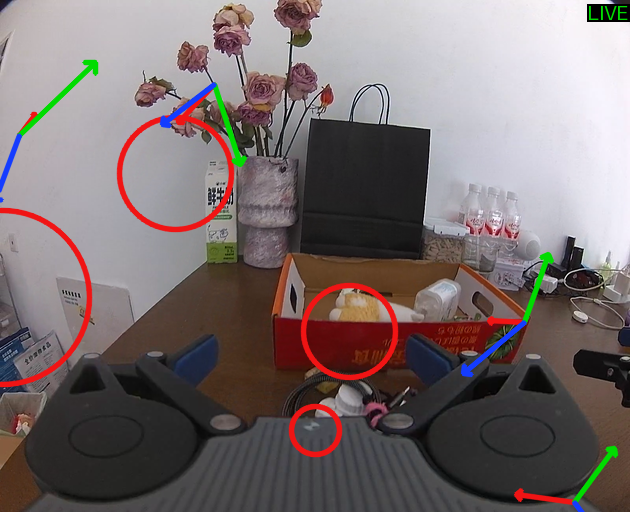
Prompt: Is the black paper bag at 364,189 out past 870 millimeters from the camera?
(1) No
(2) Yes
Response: 1

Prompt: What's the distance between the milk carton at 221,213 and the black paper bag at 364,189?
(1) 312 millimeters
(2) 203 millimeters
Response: 1

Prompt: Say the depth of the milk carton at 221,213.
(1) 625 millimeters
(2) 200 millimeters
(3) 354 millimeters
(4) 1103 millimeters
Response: 1

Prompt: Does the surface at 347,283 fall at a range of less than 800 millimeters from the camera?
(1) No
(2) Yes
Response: 2

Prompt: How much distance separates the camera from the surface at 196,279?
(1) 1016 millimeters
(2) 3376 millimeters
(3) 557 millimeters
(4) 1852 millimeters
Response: 3

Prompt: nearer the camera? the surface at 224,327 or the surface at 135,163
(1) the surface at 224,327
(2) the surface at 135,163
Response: 1

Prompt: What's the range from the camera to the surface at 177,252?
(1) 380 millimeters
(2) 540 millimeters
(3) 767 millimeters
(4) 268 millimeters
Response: 3

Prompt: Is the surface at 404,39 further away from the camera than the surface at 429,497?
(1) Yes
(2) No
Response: 1

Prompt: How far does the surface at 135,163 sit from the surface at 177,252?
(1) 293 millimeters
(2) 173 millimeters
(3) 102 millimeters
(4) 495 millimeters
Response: 1

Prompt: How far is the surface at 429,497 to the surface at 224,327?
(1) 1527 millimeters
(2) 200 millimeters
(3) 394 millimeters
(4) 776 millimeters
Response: 3

